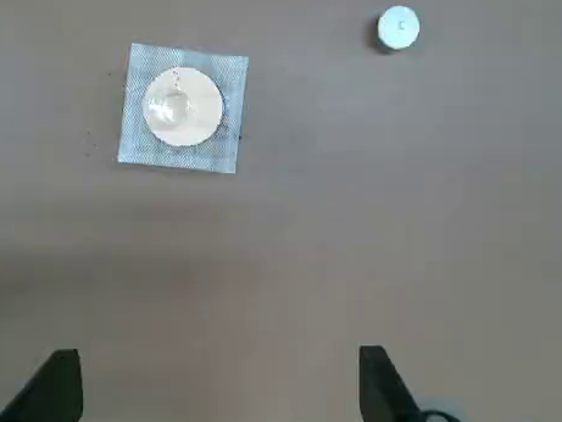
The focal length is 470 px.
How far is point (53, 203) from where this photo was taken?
620mm

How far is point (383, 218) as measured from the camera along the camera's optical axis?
0.657 m

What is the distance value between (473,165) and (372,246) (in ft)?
0.578

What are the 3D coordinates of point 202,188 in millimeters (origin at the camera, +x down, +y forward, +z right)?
(-31, 633, -106)

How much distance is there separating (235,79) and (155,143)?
0.109 meters

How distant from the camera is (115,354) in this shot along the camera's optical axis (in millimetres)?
659

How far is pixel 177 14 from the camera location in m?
0.595

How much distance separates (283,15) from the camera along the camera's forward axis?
23.84 inches

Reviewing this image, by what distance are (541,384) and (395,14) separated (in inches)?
22.03

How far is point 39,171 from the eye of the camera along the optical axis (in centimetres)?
61.2

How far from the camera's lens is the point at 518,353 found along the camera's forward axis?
2.303 ft

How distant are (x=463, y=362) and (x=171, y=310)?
421 millimetres

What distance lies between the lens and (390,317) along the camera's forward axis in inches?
26.77

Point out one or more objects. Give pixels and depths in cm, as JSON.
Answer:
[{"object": "white disc", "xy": [183, 107], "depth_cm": 48.6}]

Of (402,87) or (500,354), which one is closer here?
(402,87)

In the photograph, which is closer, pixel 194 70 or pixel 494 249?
pixel 194 70

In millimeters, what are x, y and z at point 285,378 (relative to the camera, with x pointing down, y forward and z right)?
(237, 683, 6)

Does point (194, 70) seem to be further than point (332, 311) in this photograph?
No
